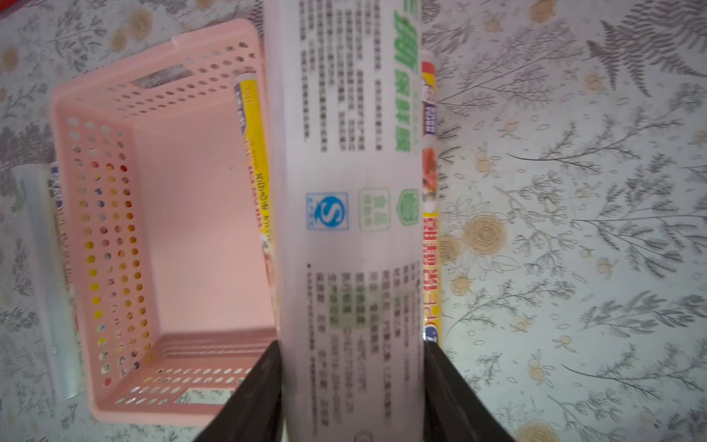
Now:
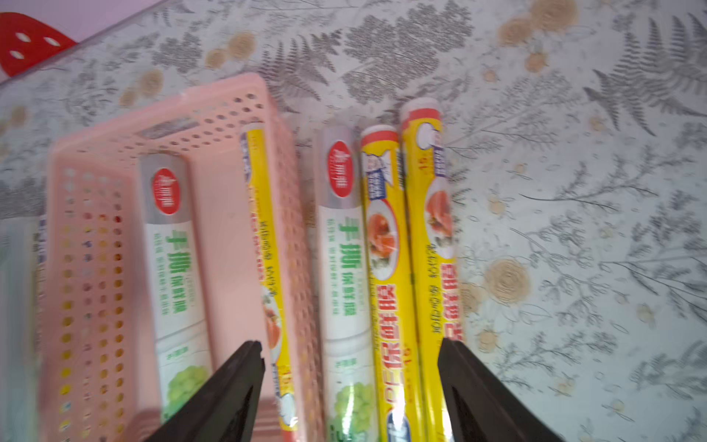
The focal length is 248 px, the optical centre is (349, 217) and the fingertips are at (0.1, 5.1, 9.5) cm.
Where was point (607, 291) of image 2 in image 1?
[574, 246]
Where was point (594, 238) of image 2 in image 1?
[571, 197]
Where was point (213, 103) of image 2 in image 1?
[206, 51]
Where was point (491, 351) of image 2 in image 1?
[463, 294]
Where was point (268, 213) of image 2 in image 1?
[264, 166]
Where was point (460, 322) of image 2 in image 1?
[436, 268]
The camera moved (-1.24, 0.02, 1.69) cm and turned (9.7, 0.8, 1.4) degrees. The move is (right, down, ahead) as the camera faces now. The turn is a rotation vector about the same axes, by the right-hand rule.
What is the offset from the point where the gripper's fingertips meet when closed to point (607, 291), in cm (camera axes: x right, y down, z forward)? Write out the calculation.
Match in image 1: (574, 246)
Lens distortion: small
With the camera's turn undone = (574, 246) rotated by (-9.7, -0.8, -1.4) degrees = (576, 283)
Shift in x = 576 - 607 = -31 px
Pixels from centre = 576 - 349 = 227 px
Depth = (focal length × move right - pixels from centre × move ahead) / shift = (248 × (-1.24) - 227 × 1.69) / (-31) = (-307.52 - 383.63) / (-31) = -691.15 / (-31) = 22.3 cm
Right of the camera ≈ 23.3 cm
Down from the camera ≈ 6.2 cm
Offset = (right, down, depth) - fingertips = (23.3, 6.2, 22.3) - (0.1, 5.1, 9.5) = (23.2, 1.1, 12.8) cm
Between the fingers? no
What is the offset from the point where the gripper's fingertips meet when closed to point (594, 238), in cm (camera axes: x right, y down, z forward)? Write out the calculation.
Match in image 1: (571, 197)
Lens distortion: small
With the camera's turn undone = (571, 197) rotated by (-9.7, -0.8, -1.4) degrees = (565, 234)
Shift in x = 565 - 594 = -29 px
Pixels from centre = 565 - 349 = 216 px
Depth = (focal length × move right - pixels from centre × move ahead) / shift = (248 × (-1.24) - 216 × 1.69) / (-29) = (-307.52 - 365.04) / (-29) = -672.56 / (-29) = 23.2 cm
Right of the camera ≈ 23.0 cm
Down from the camera ≈ 1.8 cm
Offset = (right, down, depth) - fingertips = (23.0, 1.8, 23.2) - (0.1, 5.1, 9.5) = (22.9, -3.3, 13.7) cm
Between the fingers? no
